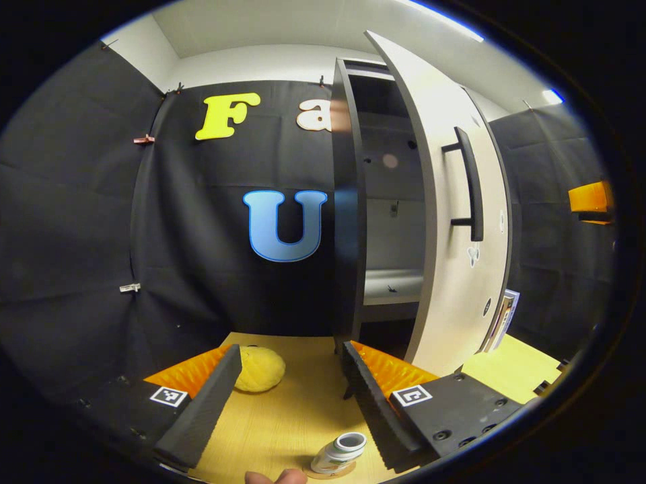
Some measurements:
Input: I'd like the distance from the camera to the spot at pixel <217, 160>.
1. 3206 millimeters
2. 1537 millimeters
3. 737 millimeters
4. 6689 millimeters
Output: 3
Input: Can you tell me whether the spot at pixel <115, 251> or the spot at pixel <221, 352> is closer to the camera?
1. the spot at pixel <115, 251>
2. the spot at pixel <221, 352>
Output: 2
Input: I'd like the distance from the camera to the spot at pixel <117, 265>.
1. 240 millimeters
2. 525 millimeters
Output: 2
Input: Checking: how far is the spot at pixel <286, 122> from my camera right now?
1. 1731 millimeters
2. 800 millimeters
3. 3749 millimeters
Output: 2
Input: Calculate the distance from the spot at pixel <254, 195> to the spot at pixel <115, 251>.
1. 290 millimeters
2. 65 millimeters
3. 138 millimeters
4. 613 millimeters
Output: 4
